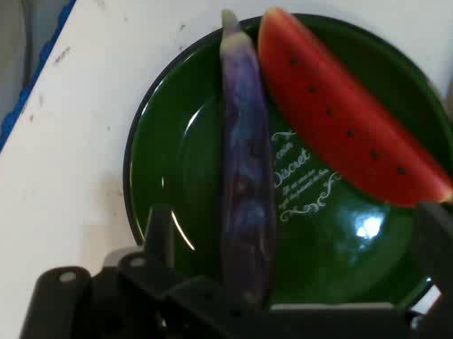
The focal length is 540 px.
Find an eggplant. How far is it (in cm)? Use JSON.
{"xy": [245, 178], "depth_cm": 35.4}
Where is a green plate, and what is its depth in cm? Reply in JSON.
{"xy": [172, 169], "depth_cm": 40.5}
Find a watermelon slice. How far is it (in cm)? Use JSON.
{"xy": [342, 116], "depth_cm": 34.1}
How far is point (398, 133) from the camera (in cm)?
32.1
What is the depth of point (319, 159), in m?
0.39
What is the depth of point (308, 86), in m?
0.35
